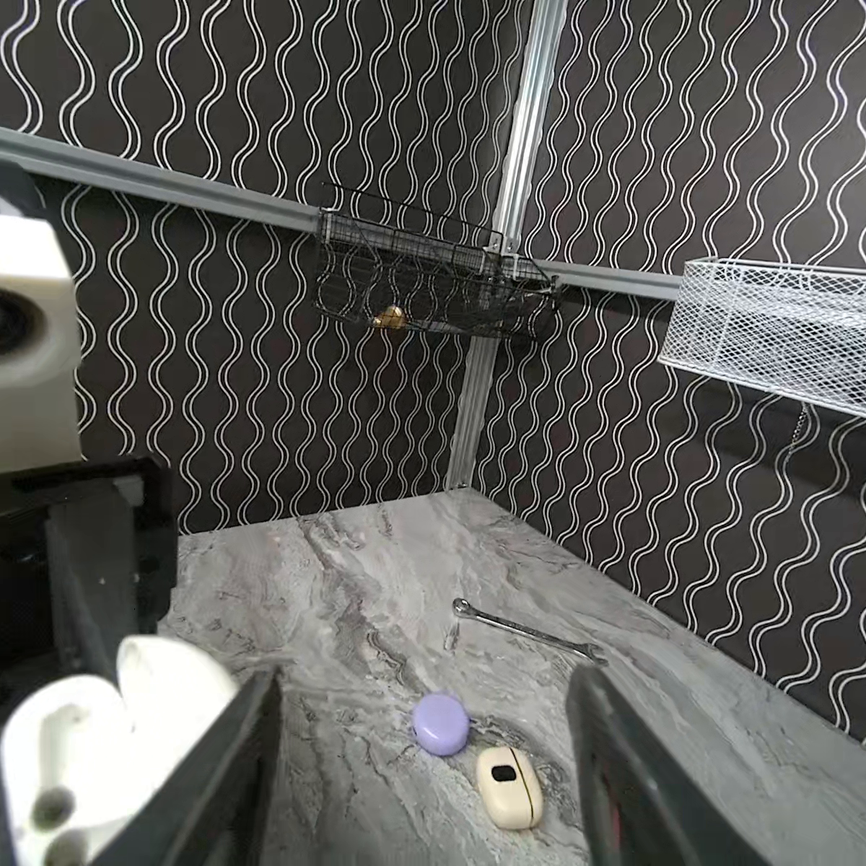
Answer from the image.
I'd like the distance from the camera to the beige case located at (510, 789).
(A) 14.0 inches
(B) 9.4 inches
A

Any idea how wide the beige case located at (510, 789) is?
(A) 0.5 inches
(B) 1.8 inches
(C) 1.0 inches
B

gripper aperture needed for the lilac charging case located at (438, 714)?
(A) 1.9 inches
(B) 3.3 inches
A

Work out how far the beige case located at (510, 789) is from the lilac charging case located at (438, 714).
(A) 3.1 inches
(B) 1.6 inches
A

